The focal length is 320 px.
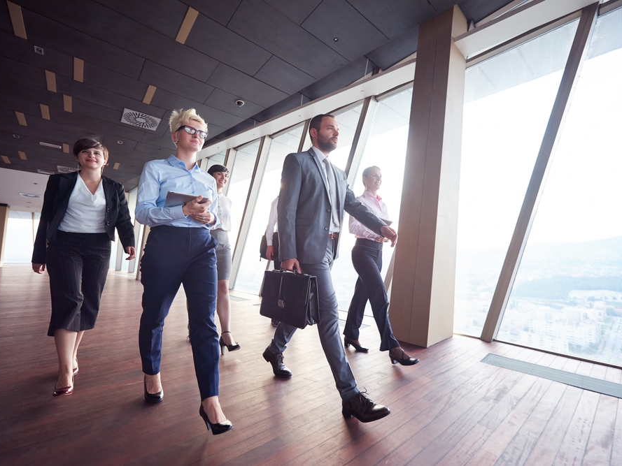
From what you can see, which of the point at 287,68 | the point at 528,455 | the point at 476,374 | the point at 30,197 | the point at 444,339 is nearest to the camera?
the point at 528,455

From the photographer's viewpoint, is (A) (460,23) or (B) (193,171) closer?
(B) (193,171)

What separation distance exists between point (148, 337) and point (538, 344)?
343 centimetres

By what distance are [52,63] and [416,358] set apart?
6.23 m

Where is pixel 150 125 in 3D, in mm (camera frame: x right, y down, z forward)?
(-3432, -2303, 6816)

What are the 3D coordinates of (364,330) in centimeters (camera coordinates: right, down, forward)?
(63, 114, 369)

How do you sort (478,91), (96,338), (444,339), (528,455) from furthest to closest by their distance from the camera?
1. (478,91)
2. (444,339)
3. (96,338)
4. (528,455)

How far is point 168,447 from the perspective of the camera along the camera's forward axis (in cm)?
128

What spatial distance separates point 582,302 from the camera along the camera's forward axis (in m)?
2.84

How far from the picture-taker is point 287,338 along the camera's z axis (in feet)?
7.06

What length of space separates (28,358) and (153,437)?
1638 millimetres

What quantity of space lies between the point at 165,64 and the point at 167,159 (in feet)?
13.0

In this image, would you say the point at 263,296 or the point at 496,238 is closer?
the point at 263,296

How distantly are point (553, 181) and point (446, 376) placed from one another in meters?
2.38

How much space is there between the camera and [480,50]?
3.73 meters

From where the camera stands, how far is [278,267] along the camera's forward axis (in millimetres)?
2571

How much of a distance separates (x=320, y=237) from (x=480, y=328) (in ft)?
8.86

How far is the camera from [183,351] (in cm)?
258

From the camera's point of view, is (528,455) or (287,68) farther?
(287,68)

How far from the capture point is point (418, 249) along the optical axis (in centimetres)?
325

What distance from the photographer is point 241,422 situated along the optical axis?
149 centimetres

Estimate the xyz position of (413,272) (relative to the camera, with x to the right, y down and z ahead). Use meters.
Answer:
(1.07, 0.41, 3.25)

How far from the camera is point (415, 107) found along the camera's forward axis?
3.58 m
